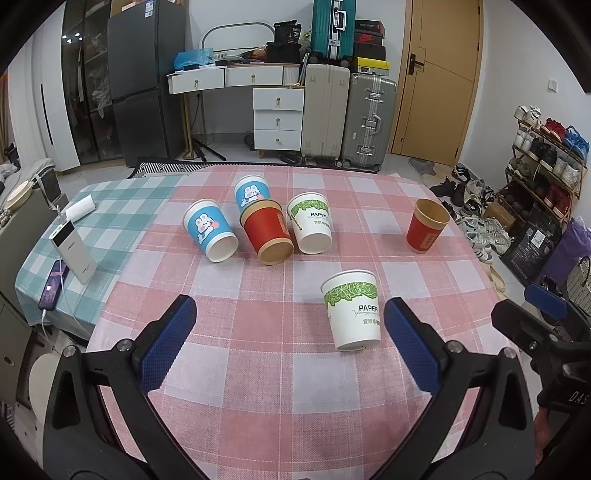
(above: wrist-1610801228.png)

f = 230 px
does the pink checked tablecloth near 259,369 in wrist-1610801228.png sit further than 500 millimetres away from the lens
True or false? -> false
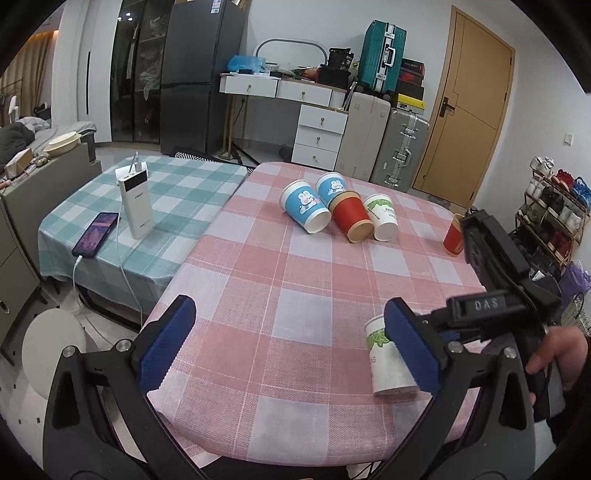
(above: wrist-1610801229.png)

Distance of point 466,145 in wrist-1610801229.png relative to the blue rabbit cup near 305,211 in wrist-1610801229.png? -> about 2562 millimetres
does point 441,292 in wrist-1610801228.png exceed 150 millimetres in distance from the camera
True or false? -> true
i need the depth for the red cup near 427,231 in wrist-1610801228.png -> about 345 millimetres
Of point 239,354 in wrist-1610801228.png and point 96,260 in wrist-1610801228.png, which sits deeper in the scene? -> point 96,260 in wrist-1610801228.png
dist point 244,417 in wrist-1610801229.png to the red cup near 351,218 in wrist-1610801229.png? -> about 355 millimetres
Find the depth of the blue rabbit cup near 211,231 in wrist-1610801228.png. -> about 324 millimetres
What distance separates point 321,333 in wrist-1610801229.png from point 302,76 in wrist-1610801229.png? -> about 1869 millimetres
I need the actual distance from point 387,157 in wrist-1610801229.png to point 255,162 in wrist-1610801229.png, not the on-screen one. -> about 1109 millimetres
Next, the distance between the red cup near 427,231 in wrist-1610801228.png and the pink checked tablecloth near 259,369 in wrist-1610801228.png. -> about 340 millimetres
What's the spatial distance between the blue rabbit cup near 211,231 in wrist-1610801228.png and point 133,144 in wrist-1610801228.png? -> about 1856 millimetres
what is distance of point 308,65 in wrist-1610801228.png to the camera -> about 1213 millimetres
